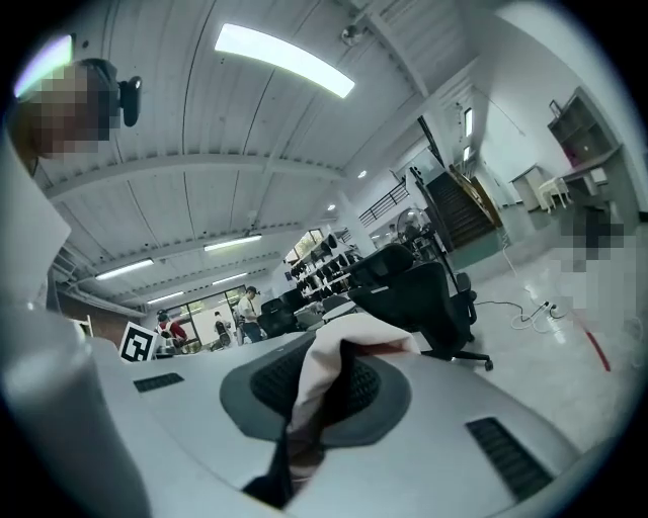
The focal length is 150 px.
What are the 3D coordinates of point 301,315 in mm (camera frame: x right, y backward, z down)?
(-356, -2483, 983)

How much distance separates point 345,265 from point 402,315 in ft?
6.589

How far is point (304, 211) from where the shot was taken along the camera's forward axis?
387.6 cm

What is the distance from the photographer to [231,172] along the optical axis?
1.803 m

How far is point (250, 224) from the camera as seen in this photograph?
10.179ft

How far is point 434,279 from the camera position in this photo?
54.8 centimetres

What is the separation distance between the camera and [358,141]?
225.4cm

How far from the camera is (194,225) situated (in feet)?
7.503

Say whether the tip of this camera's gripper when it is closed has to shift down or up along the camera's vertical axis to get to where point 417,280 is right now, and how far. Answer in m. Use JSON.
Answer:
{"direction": "down", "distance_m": 0.047}

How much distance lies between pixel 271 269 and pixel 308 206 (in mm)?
2697

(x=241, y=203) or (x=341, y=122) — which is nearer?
(x=341, y=122)

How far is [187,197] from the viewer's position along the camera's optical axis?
5.644 ft

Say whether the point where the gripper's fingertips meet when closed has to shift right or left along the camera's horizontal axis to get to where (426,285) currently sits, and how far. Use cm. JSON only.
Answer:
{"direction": "right", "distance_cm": 45.7}

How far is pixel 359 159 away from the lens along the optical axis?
254.2 centimetres

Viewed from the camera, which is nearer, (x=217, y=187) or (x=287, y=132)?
(x=287, y=132)

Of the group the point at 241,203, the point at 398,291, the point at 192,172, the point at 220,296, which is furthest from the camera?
the point at 220,296

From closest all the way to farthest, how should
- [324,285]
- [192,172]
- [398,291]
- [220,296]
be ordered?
[398,291] → [192,172] → [324,285] → [220,296]

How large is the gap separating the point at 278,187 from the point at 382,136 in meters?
2.048

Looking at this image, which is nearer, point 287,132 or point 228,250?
point 287,132

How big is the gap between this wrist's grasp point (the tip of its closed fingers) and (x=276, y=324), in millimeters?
2167

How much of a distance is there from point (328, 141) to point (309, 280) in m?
2.904

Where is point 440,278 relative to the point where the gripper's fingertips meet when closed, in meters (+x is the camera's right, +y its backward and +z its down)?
(0.498, -0.430, 0.036)

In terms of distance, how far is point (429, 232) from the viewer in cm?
178.7

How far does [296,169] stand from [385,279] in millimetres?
2156

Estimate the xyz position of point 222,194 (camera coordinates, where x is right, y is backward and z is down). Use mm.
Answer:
(-1586, -2074, -995)

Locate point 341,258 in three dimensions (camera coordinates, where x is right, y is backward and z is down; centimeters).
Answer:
(35.2, -273.5, 2.2)

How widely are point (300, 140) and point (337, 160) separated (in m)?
0.955
